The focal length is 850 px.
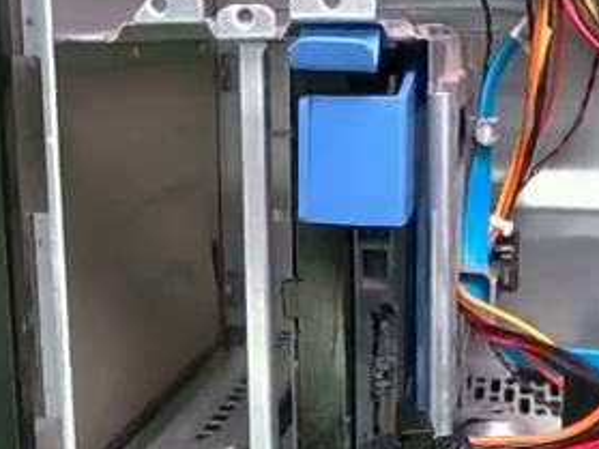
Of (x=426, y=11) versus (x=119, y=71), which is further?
(x=426, y=11)

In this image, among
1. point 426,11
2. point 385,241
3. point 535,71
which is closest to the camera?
point 385,241

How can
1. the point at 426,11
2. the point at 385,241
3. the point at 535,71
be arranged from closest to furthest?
the point at 385,241, the point at 535,71, the point at 426,11

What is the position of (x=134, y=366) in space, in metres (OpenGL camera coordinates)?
(-0.048, -0.041, -0.259)

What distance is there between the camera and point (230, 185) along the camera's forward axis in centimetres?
34.1

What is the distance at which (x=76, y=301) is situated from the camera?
0.748 ft

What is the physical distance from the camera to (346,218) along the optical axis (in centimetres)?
17.2

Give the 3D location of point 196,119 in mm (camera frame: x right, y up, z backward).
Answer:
(-38, 39, -315)

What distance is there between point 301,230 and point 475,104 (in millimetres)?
91

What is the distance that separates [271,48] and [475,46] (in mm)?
147

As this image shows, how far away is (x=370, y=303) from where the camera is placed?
180 millimetres

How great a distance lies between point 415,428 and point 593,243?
0.599 ft

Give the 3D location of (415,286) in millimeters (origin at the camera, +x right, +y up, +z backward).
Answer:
(26, -13, -188)

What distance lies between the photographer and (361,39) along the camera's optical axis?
0.160m

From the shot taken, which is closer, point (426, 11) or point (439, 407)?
point (439, 407)

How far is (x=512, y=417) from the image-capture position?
0.919 ft

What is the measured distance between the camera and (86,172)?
0.769 ft

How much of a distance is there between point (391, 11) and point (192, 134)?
0.086 meters

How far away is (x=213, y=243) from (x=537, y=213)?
12.4 centimetres

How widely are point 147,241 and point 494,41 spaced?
141mm

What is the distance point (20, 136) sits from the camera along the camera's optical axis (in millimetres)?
174

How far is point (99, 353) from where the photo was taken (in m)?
0.238

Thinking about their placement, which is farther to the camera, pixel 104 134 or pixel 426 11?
pixel 426 11
